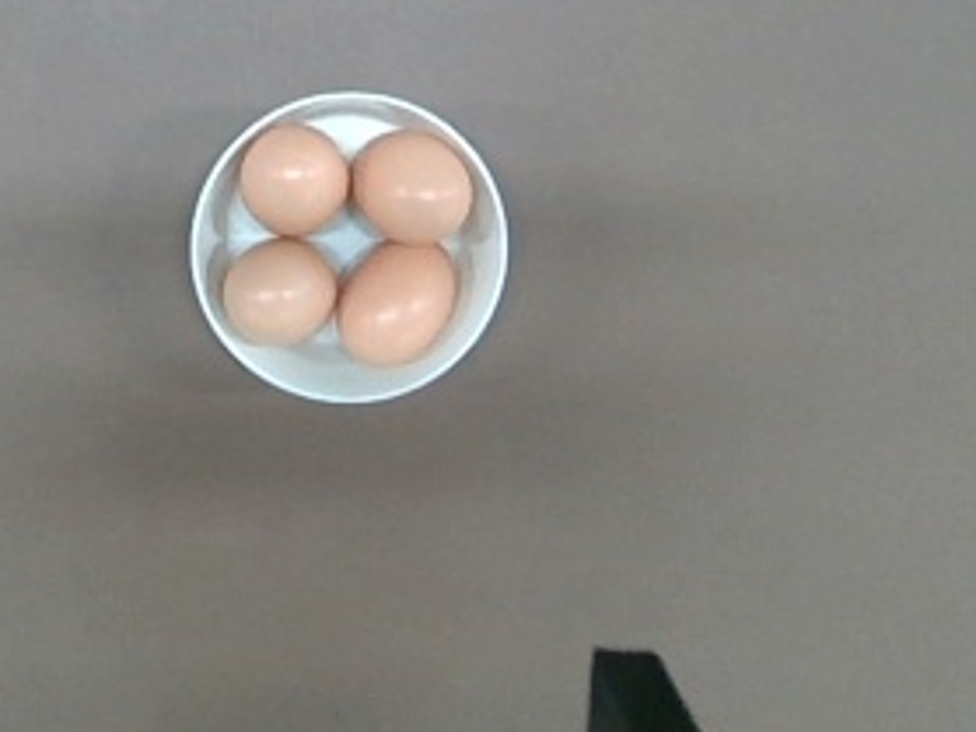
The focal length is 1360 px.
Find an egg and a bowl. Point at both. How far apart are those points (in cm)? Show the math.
Egg: pixel (397, 302), depth ≈ 51.7 cm
Bowl: pixel (320, 369), depth ≈ 53.0 cm
Offset in the image plane ≈ 4.0 cm
Depth offset = 53.0 − 51.7 = 1.3 cm
Distance = √(offset in the image plane² + depth offset²) = √(4.0² + 1.3²) = 4.2 cm
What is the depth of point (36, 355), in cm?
56.7
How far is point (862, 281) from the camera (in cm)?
57.2
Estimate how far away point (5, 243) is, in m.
0.559
